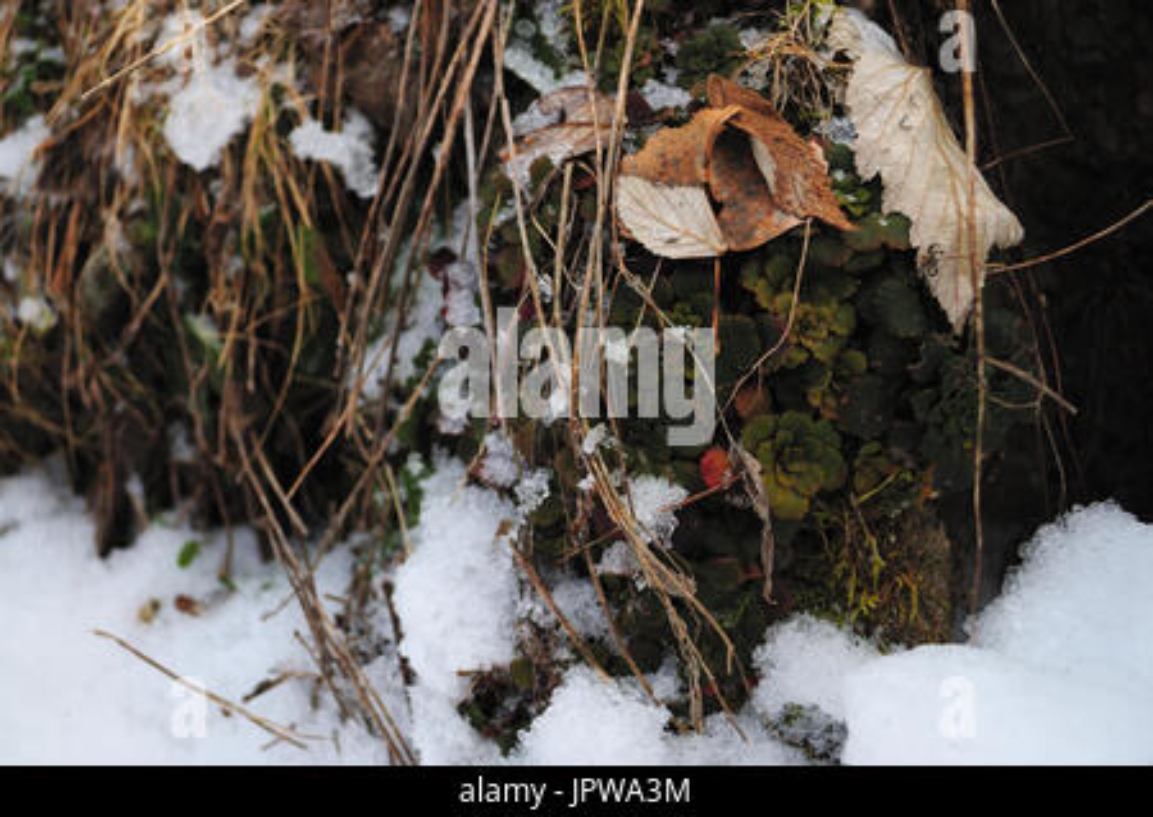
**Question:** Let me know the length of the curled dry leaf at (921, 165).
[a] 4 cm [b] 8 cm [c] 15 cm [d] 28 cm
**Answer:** [b]

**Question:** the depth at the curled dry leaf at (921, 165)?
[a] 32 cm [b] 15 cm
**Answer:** [a]

